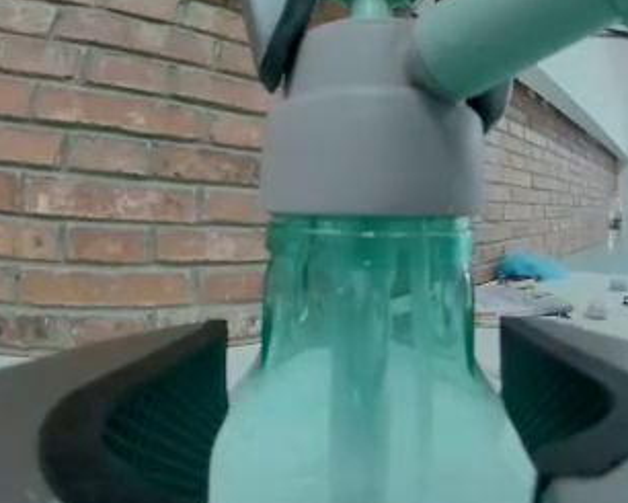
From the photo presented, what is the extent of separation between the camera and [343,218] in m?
0.07

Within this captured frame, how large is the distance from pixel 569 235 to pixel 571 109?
60.7 cm

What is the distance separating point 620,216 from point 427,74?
2.24m

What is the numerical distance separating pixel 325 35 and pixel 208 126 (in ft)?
1.38

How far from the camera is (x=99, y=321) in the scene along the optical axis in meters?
0.40

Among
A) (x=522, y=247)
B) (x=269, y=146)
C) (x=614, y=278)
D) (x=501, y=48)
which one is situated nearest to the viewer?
(x=501, y=48)

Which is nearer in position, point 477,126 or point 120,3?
point 477,126

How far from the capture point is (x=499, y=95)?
0.318 ft

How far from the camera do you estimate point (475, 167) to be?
0.07 m

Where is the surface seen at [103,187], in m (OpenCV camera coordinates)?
(-0.282, -0.071, 0.379)

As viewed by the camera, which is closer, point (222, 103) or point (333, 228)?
point (333, 228)

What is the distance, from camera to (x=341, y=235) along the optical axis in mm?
69

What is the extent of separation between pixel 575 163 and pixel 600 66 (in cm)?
62.6

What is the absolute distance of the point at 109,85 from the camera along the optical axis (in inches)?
14.04

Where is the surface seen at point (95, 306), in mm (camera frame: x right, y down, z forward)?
(-292, 85, 395)

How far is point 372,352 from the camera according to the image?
0.07 meters

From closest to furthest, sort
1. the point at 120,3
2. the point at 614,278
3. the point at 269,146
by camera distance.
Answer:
the point at 269,146 → the point at 120,3 → the point at 614,278

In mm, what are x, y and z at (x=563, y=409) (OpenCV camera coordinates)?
(41, 30, 43)

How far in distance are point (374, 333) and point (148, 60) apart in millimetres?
485

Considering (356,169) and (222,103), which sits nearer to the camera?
(356,169)

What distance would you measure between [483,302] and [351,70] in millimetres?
616

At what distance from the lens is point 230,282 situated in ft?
1.58

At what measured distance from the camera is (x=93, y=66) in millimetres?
340
